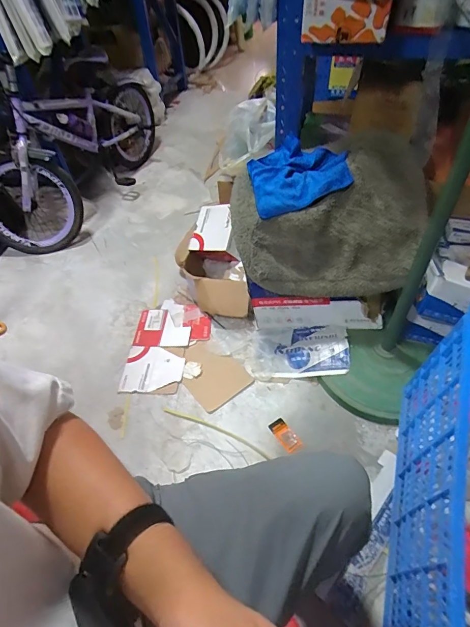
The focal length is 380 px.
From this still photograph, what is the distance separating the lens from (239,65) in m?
2.440

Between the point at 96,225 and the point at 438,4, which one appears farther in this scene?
the point at 96,225

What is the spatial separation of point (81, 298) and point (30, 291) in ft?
0.665

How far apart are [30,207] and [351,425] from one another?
142.0 cm

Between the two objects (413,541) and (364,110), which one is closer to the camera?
(413,541)

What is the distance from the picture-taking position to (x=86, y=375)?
49.92 inches

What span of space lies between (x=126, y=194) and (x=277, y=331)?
107.1 centimetres

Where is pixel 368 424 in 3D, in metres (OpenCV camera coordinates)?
(0.385, 0.320, 1.109)

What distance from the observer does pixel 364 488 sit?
53.6 cm

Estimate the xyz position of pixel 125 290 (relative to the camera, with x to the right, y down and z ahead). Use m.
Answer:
(-0.431, -0.089, 1.513)

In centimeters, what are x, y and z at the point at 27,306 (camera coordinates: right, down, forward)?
(-79.0, -2.6, 145.9)

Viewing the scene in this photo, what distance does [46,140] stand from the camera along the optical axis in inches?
58.19

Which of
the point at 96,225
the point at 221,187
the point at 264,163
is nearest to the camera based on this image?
the point at 264,163

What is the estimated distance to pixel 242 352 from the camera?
1.281 m

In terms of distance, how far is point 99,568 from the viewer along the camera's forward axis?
0.929 feet

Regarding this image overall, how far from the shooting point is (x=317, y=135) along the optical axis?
4.674ft

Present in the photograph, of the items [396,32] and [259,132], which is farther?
[259,132]

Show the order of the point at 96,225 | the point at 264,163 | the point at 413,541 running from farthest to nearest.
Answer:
the point at 96,225
the point at 264,163
the point at 413,541

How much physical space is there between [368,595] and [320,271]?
787 millimetres

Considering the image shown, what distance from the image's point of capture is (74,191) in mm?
1582

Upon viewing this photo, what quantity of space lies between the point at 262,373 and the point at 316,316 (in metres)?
0.259

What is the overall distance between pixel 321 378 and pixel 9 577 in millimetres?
1030

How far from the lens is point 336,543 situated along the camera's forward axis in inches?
18.79
